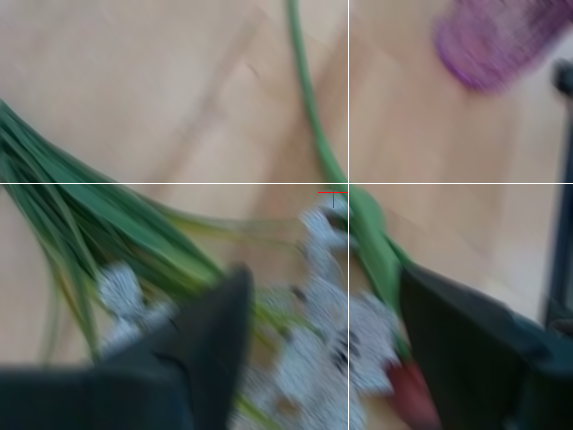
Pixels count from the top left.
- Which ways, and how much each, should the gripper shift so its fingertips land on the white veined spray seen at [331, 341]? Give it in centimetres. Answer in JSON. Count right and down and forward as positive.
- {"right_cm": 0.8, "down_cm": 4.3, "forward_cm": 3.2}
